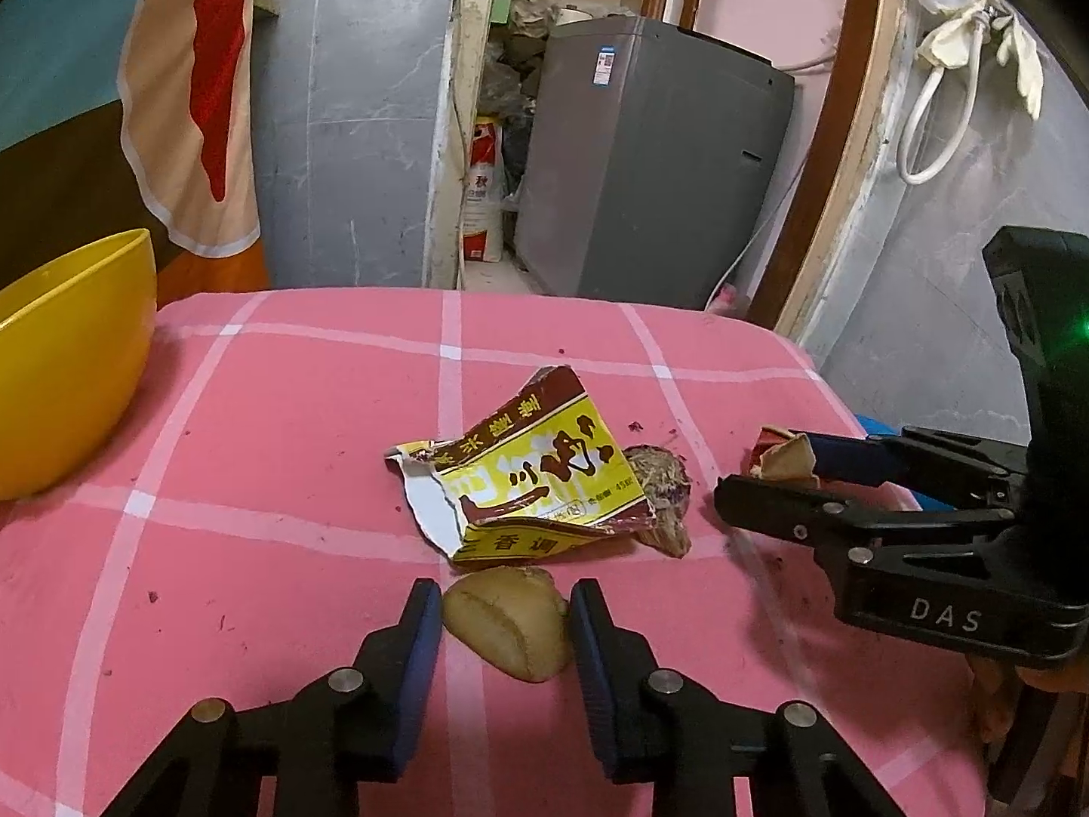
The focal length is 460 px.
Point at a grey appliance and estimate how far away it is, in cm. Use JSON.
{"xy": [650, 163], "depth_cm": 81.4}
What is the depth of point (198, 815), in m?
0.041
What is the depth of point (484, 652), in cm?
11.3
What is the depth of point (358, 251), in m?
0.546
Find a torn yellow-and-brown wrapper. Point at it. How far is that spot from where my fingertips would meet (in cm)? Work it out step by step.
Where the fingertips would meet: pixel (500, 595), depth ≈ 13.1 cm
Torn yellow-and-brown wrapper: pixel (530, 480), depth ≈ 13.9 cm
Ahead = object depth - fingertip depth = 13.9 - 13.1 = 0.8 cm
Right of the fingertips ≈ 0.9 cm
Down from the fingertips ≈ -3.3 cm
Distance = √(ahead² + right² + down²) = √(0.8² + 0.9² + (-3.3)²) = 3.5 cm
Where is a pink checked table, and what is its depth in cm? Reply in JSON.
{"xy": [273, 435], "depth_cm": 14.9}
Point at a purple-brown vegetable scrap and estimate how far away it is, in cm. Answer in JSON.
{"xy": [662, 488], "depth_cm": 14.7}
